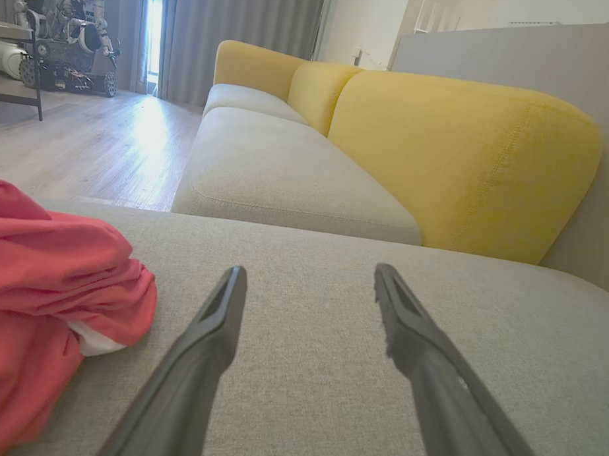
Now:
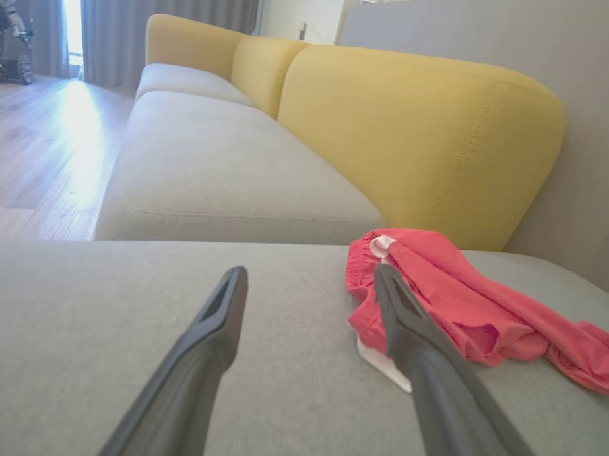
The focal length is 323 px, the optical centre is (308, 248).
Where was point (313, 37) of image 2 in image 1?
[367, 63]
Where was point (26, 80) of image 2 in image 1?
[109, 93]
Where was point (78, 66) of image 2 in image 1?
[154, 83]
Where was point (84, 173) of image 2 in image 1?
[154, 175]
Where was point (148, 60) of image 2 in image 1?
[216, 81]
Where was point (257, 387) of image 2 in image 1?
[296, 312]
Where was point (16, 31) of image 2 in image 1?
[106, 51]
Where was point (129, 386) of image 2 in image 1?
[206, 296]
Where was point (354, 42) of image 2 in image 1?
[406, 68]
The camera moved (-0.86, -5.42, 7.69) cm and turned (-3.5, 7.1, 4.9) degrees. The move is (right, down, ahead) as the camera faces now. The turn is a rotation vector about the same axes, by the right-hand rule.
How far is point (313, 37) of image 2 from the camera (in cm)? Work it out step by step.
Same point in image 1: (367, 63)
Lens distortion: small
Without the rotation = (367, 63) rotated by (3.5, -7.1, -4.9) degrees = (311, 35)
Parallax in x = 311 − 313 = -2 px, too small to triangulate
Depth by eye ≈ 192.6 cm
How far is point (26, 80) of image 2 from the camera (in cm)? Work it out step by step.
Same point in image 1: (109, 93)
Lens distortion: too large to triangulate
Depth by eye ≈ 233.5 cm
